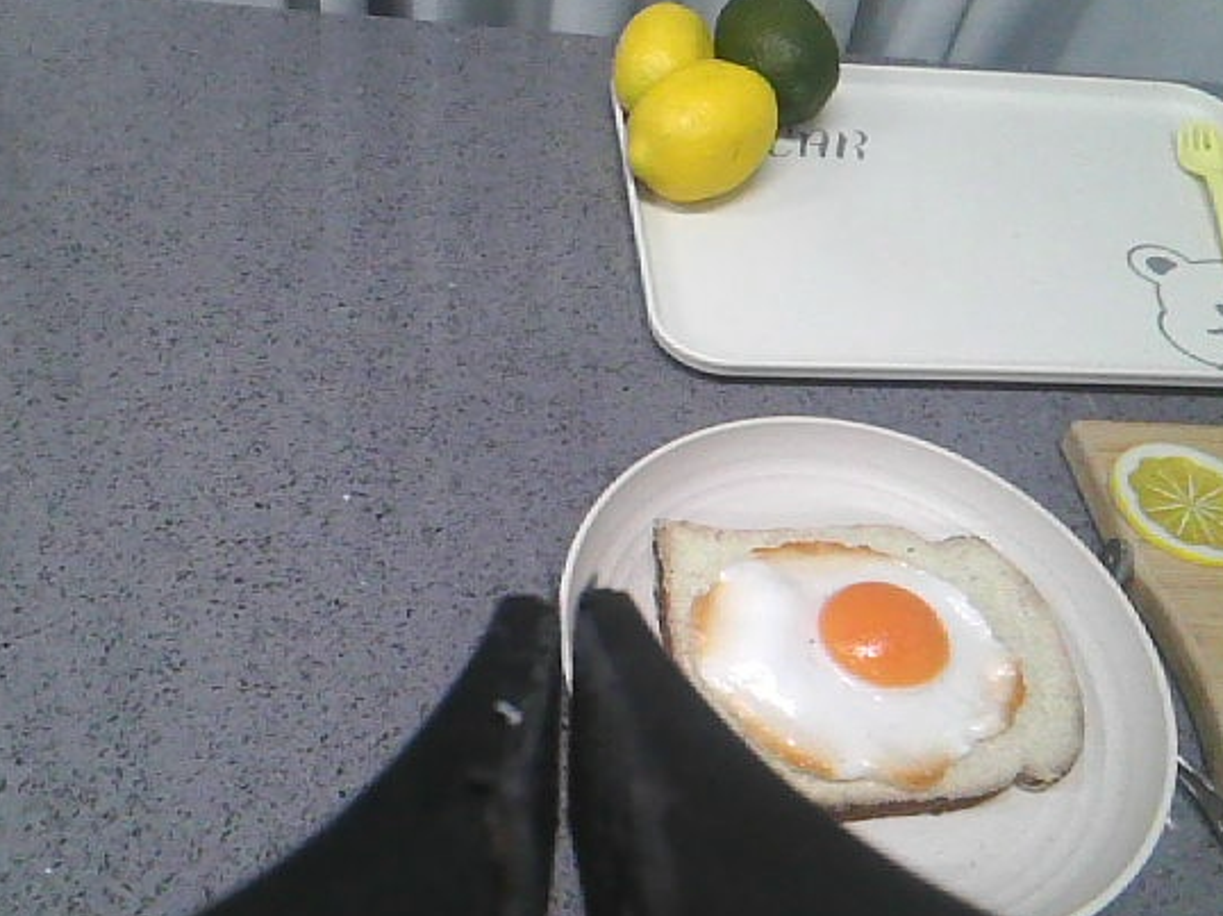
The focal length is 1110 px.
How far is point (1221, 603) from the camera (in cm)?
40.2
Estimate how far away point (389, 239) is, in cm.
53.0
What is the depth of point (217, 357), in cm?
46.4
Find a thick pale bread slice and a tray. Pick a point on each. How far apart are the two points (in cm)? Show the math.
Thick pale bread slice: pixel (1040, 746), depth ~ 35.6 cm
Tray: pixel (962, 223), depth ~ 58.1 cm
Difference in the image plane ~ 21.0 cm
Depth difference = 58.1 - 35.6 = 22.5 cm
Total distance = sqrt(difference in the image plane**2 + depth difference**2) = sqrt(21.0**2 + 22.5**2) = 30.8 cm
